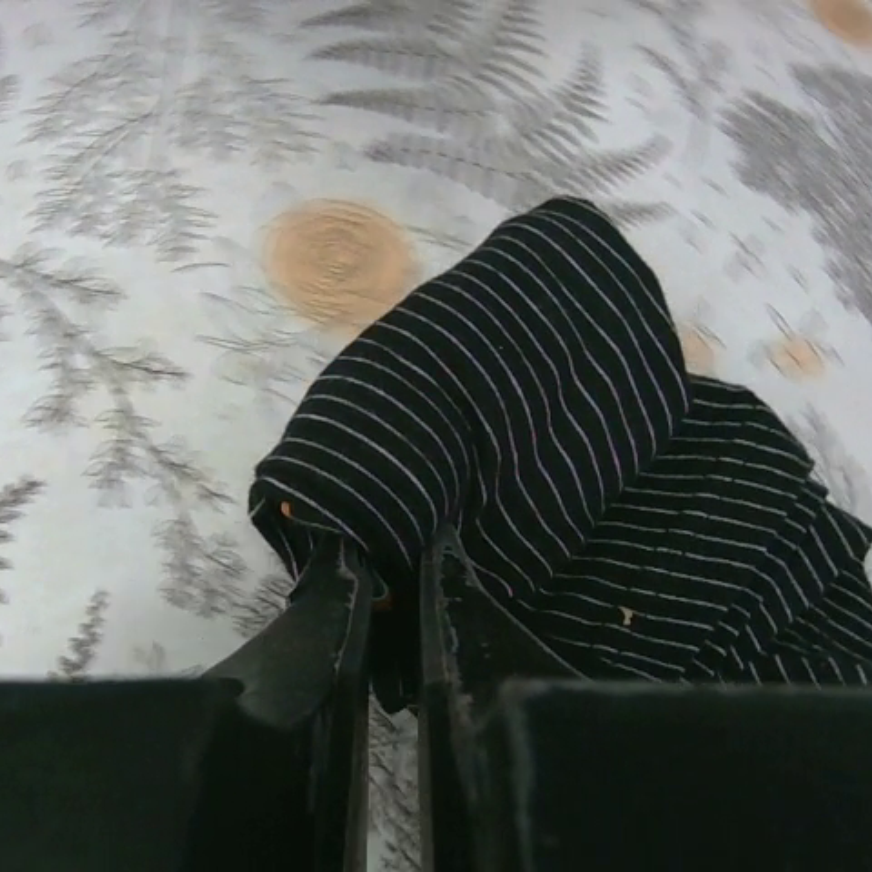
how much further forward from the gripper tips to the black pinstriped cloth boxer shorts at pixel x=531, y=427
0.02 m
